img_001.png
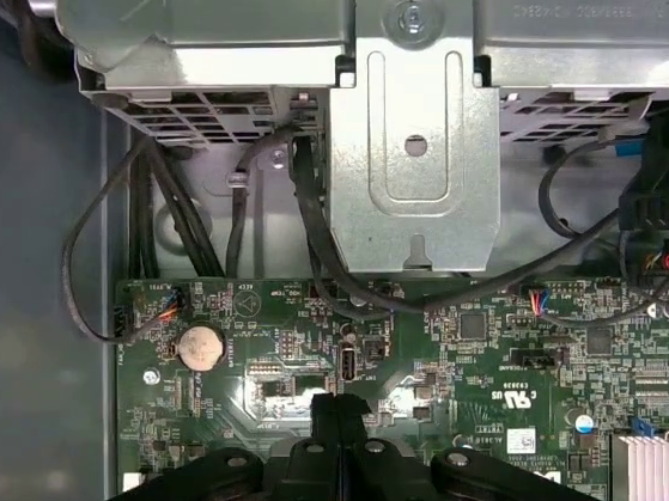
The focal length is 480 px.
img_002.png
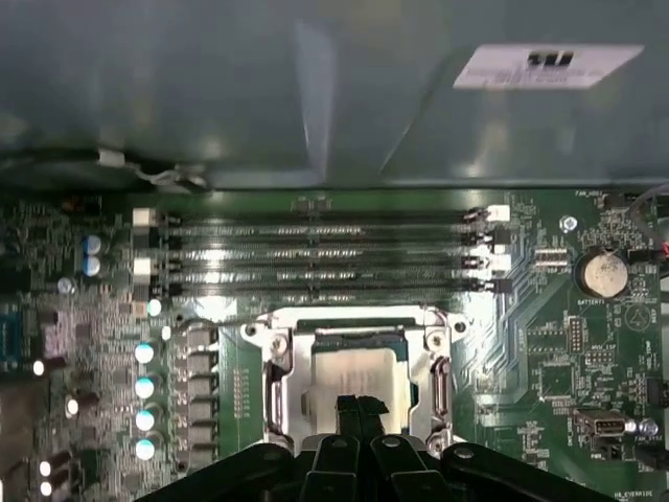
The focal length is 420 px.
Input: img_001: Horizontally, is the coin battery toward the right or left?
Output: left
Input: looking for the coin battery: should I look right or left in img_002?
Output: right
